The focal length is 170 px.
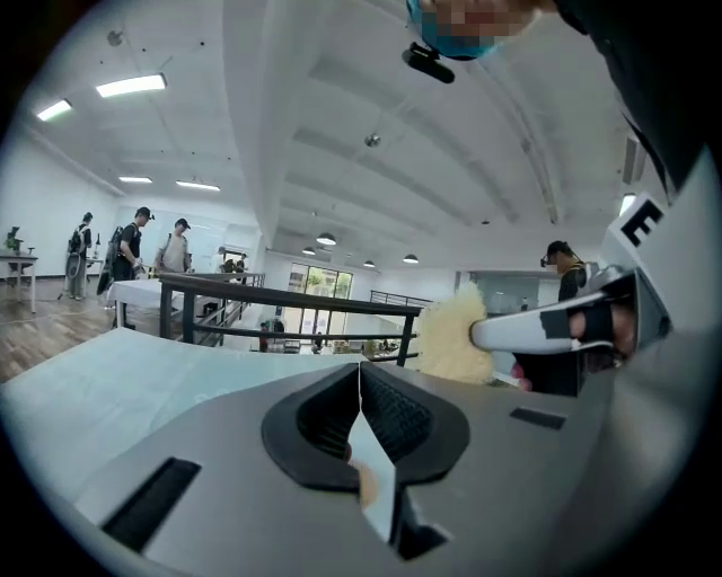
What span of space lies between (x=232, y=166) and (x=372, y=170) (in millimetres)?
3182

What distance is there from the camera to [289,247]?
615.0 centimetres

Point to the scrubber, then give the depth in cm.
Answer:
(457, 334), 13.9 cm

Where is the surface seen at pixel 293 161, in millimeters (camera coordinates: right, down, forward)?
(-1392, -2595, 3052)

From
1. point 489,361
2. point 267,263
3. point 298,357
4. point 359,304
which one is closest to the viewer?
point 489,361

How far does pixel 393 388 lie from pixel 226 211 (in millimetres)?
5413

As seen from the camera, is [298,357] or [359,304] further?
[359,304]

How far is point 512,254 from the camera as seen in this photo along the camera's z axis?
3718mm

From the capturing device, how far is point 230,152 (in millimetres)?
2466

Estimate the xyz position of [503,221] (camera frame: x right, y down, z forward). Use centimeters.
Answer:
(412.2, -174.9, 381.9)

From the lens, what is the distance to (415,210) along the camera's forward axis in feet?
14.923

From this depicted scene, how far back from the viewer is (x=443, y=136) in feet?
6.554

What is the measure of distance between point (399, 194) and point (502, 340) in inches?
179.49

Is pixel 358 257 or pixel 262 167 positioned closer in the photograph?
pixel 262 167

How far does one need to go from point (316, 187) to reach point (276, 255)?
3198 millimetres

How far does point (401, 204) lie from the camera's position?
4397 mm

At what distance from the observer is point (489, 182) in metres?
2.657

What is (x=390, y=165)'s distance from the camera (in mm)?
2982
